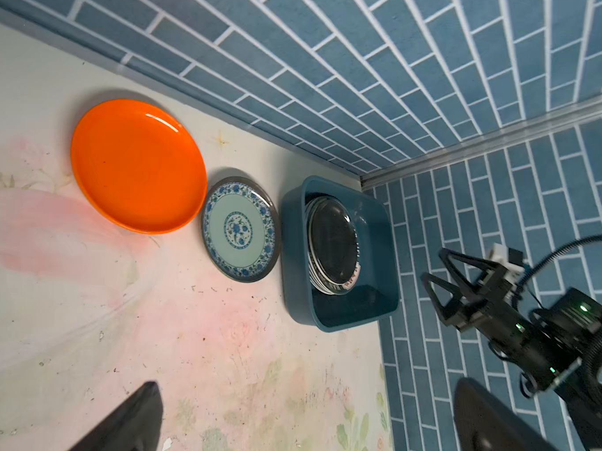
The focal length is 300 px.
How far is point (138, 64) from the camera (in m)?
0.387
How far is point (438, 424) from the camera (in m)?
0.700
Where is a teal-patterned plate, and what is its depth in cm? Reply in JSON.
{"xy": [238, 228], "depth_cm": 45.5}
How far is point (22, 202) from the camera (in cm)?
27.1
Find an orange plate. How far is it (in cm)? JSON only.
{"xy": [137, 165], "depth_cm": 35.2}
